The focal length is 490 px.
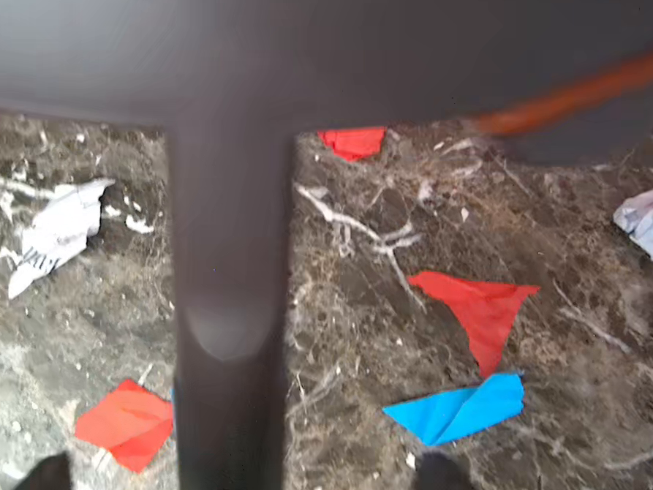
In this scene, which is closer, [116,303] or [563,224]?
[116,303]

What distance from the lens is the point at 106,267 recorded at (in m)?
0.331

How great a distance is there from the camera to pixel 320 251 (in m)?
0.353

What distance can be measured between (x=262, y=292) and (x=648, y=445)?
0.369 m

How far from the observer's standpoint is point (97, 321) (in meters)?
0.325

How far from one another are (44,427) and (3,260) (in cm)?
11.2

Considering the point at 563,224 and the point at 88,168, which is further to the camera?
the point at 563,224

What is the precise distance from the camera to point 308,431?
333 mm

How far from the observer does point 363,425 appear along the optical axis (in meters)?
0.339

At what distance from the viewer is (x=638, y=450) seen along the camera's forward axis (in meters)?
0.359

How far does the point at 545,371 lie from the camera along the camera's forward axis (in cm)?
36.0

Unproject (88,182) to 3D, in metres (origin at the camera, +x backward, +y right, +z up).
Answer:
(-0.337, -0.177, 0.043)

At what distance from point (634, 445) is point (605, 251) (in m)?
0.114

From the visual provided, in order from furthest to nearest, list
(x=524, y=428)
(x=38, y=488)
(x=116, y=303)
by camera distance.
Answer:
(x=524, y=428), (x=116, y=303), (x=38, y=488)

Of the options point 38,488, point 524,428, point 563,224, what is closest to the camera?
point 38,488

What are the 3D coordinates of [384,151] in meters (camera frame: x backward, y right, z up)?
(-0.370, 0.039, 0.065)

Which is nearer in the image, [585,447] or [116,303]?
[116,303]

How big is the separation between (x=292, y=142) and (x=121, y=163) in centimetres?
32.0

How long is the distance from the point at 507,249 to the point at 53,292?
319 millimetres

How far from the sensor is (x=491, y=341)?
0.356 m

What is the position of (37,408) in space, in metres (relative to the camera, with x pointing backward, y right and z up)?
(-0.311, -0.195, -0.103)

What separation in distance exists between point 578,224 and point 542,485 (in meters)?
0.161

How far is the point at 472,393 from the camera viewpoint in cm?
34.8
